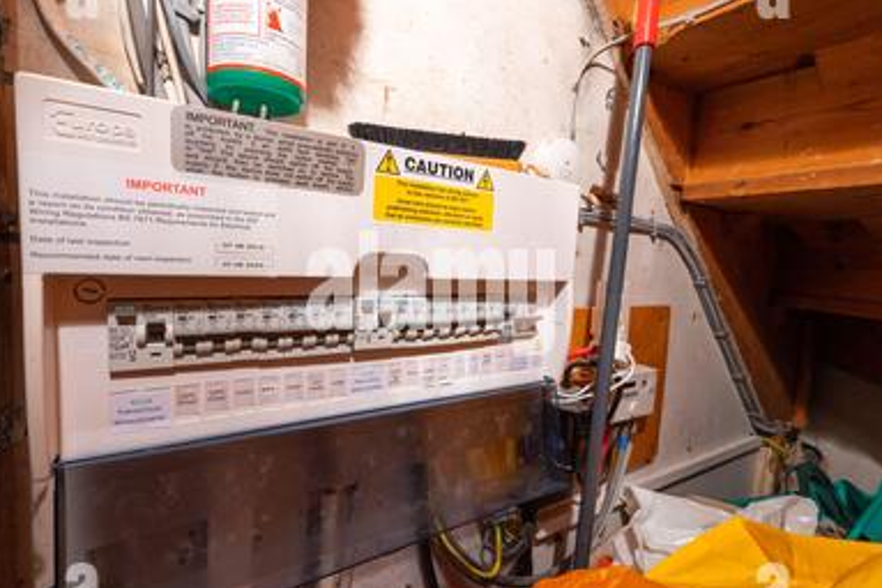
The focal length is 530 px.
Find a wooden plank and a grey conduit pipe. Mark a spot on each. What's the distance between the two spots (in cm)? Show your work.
Wooden plank: at (657, 358), depth ~ 52.9 cm
Grey conduit pipe: at (708, 310), depth ~ 55.9 cm
Gap in the image plane ~ 8.2 cm
Depth gap = 55.9 - 52.9 = 3.0 cm
Total distance = sqrt(gap in the image plane**2 + depth gap**2) = sqrt(8.2**2 + 3.0**2) = 8.7 cm
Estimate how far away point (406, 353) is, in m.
0.322
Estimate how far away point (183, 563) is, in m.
0.274
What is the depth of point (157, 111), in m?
0.229
